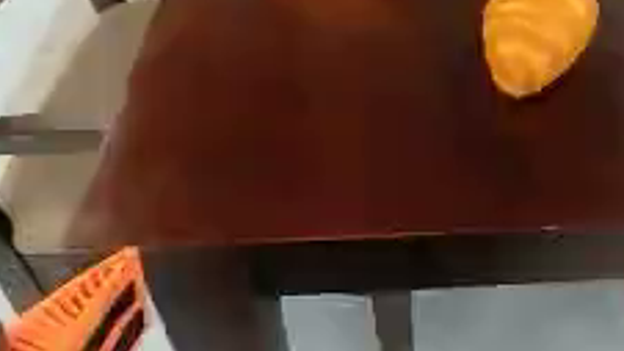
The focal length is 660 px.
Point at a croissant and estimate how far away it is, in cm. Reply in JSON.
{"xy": [539, 17], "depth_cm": 38.1}
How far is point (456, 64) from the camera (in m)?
0.41
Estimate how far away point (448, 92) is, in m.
0.39
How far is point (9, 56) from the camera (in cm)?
165.3
